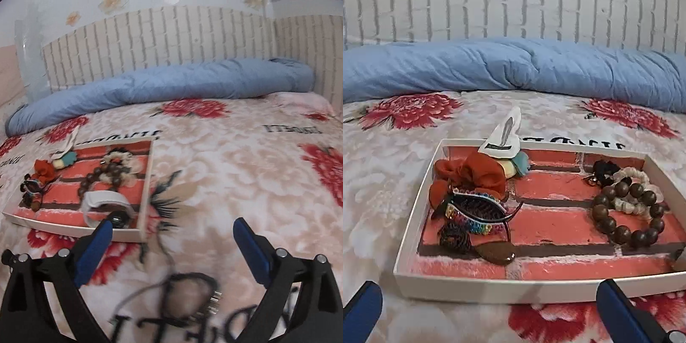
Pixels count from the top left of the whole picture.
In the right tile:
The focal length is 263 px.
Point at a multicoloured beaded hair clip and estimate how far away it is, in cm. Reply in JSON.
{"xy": [475, 211], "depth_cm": 25.2}
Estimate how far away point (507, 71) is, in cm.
66.8
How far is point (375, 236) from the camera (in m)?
0.26
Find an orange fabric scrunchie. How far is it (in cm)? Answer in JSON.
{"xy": [471, 178], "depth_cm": 28.1}
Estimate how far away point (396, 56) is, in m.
0.67
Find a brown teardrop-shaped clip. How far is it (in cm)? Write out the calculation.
Position in the image: (496, 254)
Opposite edges: (475, 253), (515, 253)
Apparent size = 515 - 475 = 40 px
True size ≈ 3.7 cm
Depth = focal length * true size / apparent size = 263 * 3.7 / 40 = 24.3 cm
